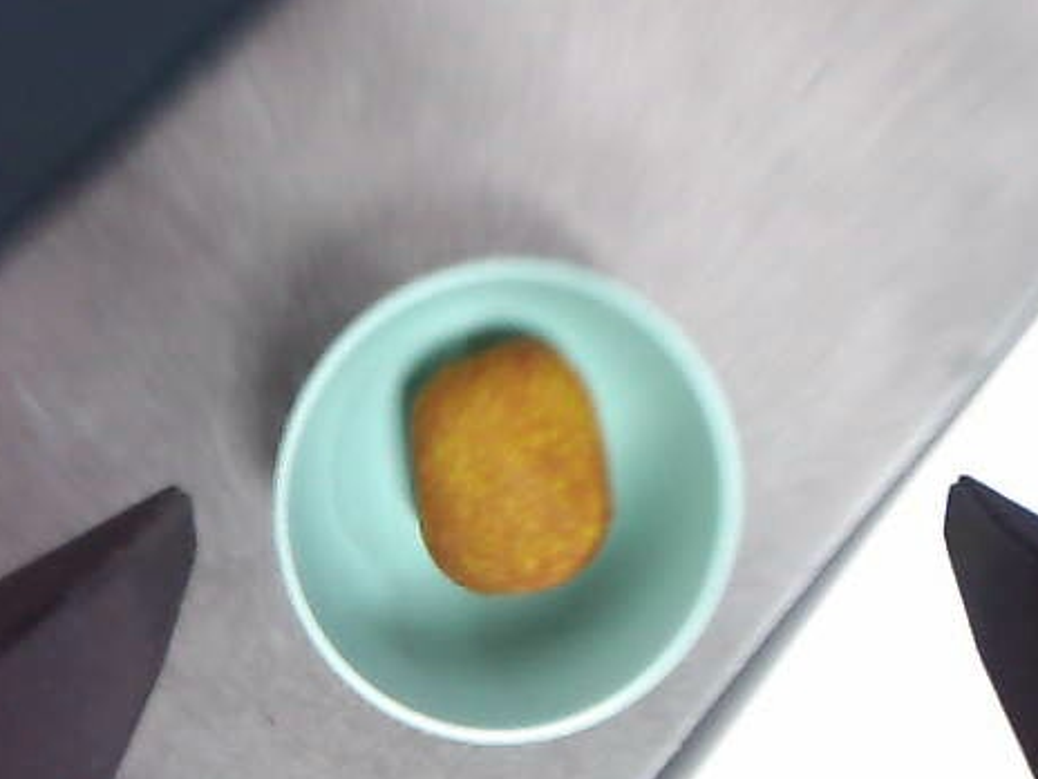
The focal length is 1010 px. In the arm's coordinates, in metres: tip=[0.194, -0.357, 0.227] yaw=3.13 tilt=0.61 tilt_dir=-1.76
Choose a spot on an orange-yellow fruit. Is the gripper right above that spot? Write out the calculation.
Orange-yellow fruit: at (511, 466)
Where the gripper would land: (507, 512)
Error right in the image ≈ 0.001 m
Error up in the image ≈ 0.012 m
Image right, in the arm's axes = (cos(yaw), sin(yaw)) = (cos(3.13), sin(3.13)) = (-1.000, 0.012)
Image up, in the arm's axes = (-sin(yaw), cos(yaw)) = (-0.012, -1.000)
Move = error right × image right + error up × image up = 0.001 × (-1.000, 0.012) + 0.012 × (-0.012, -1.000) = (-0.001, -0.012) m
Goal = tip + move = (0.194, -0.357) + (-0.001, -0.012) = (0.193, -0.369) m
Length of the move = √((-0.001)² + (-0.012)²) = 0.012 m
Lined up (within 0.02 m)? 0.012 < 0.02, so yes
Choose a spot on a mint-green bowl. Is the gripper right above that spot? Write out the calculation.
Mint-green bowl: at (345, 587)
Where the gripper would land: (507, 512)
Error right in the image ≈ -0.044 m
Error up in the image ≈ -0.021 m
Image right, in the arm's axes = (cos(yaw), sin(yaw)) = (cos(3.13), sin(3.13)) = (-1.000, 0.012)
Image up, in the arm's axes = (-sin(yaw), cos(yaw)) = (-0.012, -1.000)
Move = error right × image right + error up × image up = -0.044 × (-1.000, 0.012) + (-0.021) × (-0.012, -1.000) = (0.044, 0.020) m
Goal = tip + move = (0.194, -0.357) + (0.044, 0.020) = (0.238, -0.337) m
Length of the move = √(0.044² + 0.020²) = 0.048 m
Lined up (within 0.02 m)? 0.048 ≥ 0.02, so no
